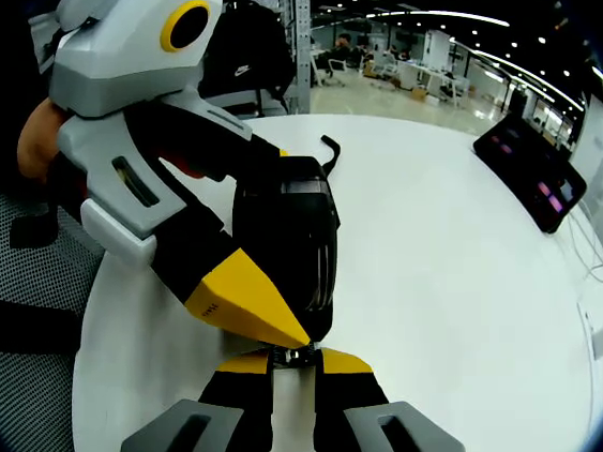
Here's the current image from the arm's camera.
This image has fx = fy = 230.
In camera coordinates, pixel x=211, y=177 has a depth of 144 mm.
Given pixel x=363, y=127 and the blade near x=295, y=353, the farther one from the lens is pixel x=363, y=127.
The depth at pixel x=483, y=261 is 162 mm.
The range from the camera to pixel x=421, y=252 is 170 mm.
The distance from the camera to pixel x=257, y=332 is 79 mm.
From where the picture was taken, pixel x=472, y=256 is about 166 mm away.
By my estimate, pixel x=105, y=275 is 156 mm from the camera.
